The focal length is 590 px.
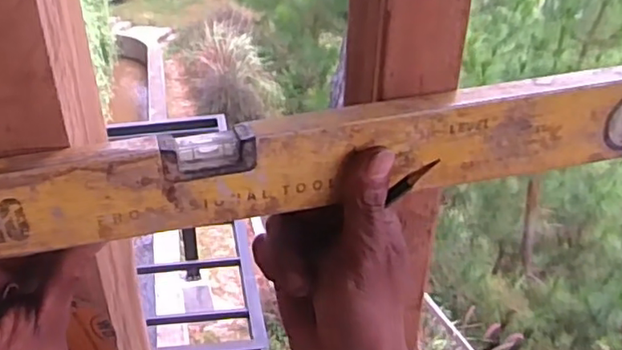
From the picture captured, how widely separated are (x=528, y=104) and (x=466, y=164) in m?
0.042

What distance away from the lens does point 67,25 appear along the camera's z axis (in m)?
0.314

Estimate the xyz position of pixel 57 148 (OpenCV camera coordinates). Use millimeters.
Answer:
(-130, -14, 289)

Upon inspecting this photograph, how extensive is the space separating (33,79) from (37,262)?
121 millimetres

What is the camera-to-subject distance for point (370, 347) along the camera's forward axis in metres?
0.324

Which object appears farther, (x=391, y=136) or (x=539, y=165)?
(x=539, y=165)

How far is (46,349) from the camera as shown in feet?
0.963

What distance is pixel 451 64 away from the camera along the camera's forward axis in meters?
0.344

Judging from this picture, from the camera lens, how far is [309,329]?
344 mm

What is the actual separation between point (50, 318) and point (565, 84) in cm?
30.3

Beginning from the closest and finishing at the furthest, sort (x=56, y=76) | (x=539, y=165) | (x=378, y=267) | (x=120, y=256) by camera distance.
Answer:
(x=56, y=76) < (x=378, y=267) < (x=539, y=165) < (x=120, y=256)

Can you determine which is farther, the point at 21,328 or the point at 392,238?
the point at 392,238

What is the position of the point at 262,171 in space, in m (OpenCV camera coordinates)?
(-0.026, -0.002, 0.312)

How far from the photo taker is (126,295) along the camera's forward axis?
0.420 meters

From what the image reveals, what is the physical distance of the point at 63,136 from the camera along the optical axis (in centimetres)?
28.8

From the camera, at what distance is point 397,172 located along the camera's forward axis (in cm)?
34.1

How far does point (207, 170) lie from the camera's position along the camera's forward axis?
302 millimetres

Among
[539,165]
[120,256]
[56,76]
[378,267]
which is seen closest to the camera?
[56,76]

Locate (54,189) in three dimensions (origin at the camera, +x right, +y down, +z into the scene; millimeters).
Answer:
(-127, 6, 279)

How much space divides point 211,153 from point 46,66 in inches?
3.64

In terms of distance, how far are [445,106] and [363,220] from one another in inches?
2.88

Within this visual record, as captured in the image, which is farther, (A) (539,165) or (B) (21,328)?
(A) (539,165)

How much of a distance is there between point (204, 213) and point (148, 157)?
0.046 metres
